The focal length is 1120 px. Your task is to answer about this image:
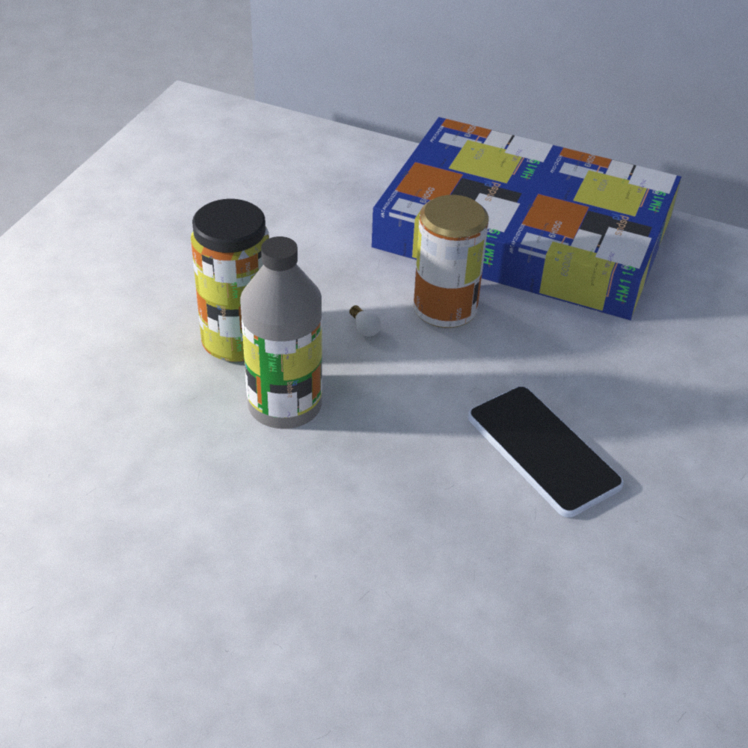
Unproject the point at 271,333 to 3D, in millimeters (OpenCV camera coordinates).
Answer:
(-86, -34, 948)

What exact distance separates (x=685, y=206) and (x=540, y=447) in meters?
0.673

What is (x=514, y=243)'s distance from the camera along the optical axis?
1.151 metres

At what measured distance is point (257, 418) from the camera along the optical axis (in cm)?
103.3

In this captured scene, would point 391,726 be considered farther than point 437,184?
No

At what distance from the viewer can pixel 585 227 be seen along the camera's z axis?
117.5cm

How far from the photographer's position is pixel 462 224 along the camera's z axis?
41.69 inches

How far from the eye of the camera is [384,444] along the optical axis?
101.9cm

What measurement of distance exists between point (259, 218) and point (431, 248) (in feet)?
0.558

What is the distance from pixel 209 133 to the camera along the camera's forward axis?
4.529 feet

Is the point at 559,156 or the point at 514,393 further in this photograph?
the point at 559,156

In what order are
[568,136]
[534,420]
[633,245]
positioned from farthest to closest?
[568,136]
[633,245]
[534,420]

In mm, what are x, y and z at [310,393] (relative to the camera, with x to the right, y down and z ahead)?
(-58, 18, 1012)

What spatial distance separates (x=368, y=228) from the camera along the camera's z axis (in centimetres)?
125.2

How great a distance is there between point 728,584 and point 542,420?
220 mm

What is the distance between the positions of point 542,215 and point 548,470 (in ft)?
1.051

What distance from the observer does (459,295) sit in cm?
110.3
